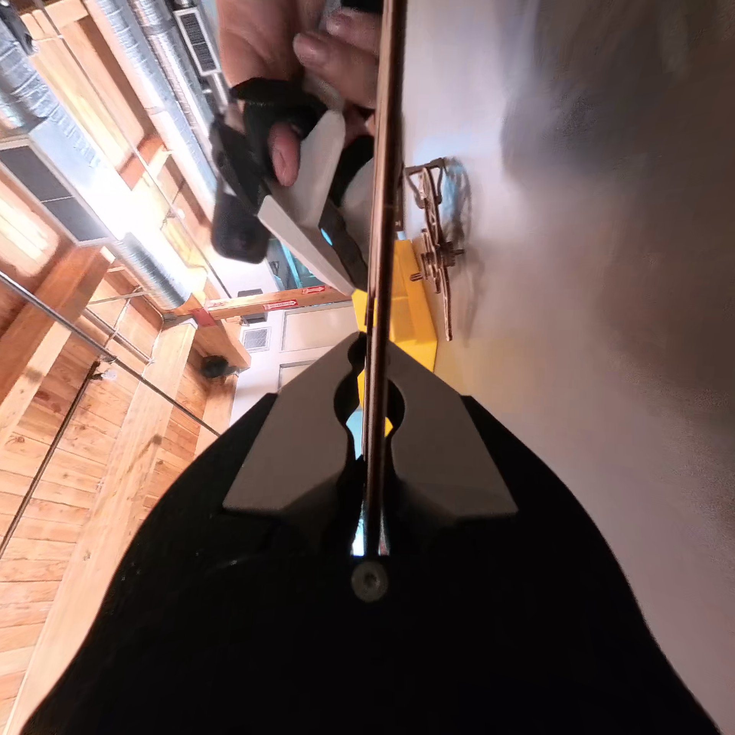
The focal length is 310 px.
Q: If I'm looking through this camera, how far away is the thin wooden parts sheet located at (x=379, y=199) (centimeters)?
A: 8.1
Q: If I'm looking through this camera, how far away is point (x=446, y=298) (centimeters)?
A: 22.9
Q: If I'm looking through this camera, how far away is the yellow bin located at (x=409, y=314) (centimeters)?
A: 34.8
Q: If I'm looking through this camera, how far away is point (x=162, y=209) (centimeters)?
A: 428.9
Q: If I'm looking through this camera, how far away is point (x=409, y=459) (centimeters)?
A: 7.5
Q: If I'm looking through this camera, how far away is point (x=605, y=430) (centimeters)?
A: 9.8
